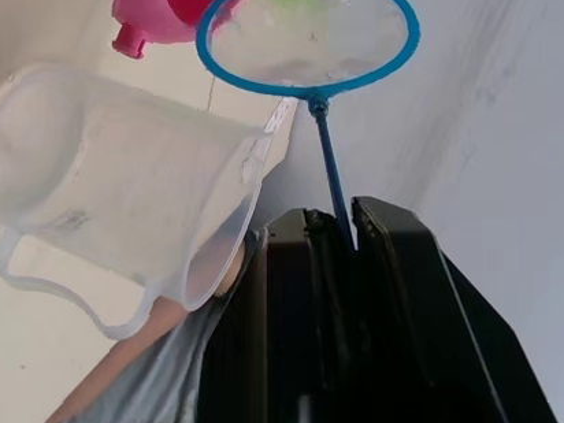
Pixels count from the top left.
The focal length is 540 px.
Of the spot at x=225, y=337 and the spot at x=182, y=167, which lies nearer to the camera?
the spot at x=225, y=337
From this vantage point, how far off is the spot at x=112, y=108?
about 25.6 cm
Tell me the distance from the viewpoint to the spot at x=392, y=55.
about 17.4 cm
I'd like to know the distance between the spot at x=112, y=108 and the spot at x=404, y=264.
about 22.0 cm
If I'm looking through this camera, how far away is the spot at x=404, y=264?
about 6.7 cm
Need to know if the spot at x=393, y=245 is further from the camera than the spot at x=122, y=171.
no
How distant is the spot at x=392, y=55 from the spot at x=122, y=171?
about 14.0 cm
